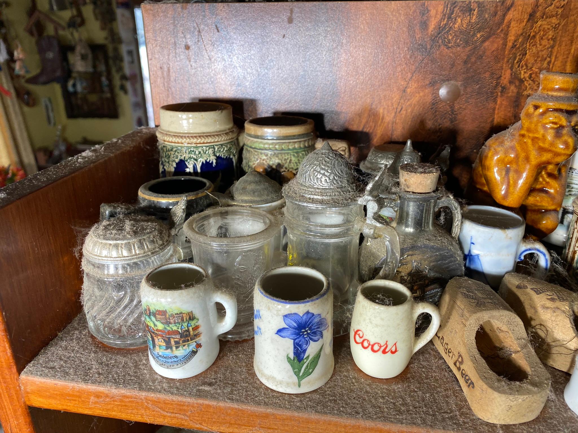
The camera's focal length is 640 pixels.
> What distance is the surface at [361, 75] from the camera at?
The camera is 14.7 in from the surface at [361, 75].
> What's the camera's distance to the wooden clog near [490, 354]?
Estimated at 10.2 in.
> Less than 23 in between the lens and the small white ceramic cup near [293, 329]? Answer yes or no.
yes
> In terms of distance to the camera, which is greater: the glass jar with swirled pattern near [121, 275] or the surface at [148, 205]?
I think the surface at [148, 205].
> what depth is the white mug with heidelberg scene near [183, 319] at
It's about 9.7 in away.
